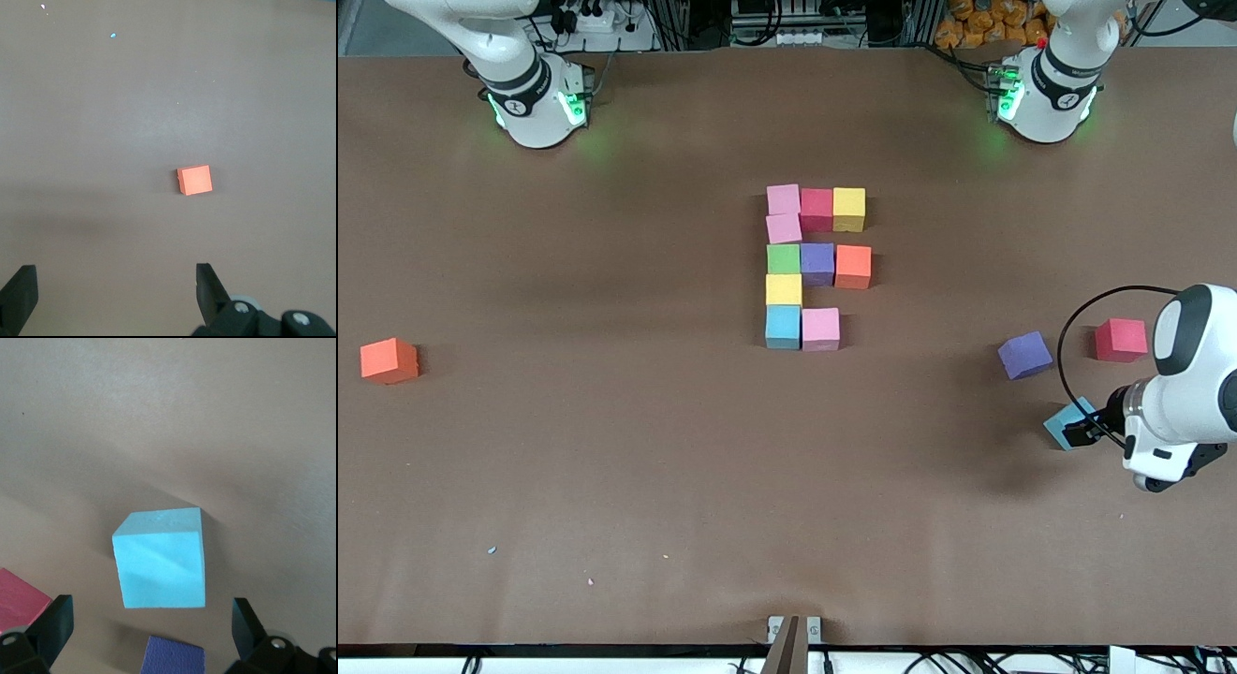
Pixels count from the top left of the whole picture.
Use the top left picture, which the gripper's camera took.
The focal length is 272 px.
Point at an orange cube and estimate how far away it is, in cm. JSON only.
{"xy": [195, 179], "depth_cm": 61.1}
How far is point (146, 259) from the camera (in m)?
0.683
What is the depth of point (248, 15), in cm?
64.8
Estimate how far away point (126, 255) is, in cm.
68.1
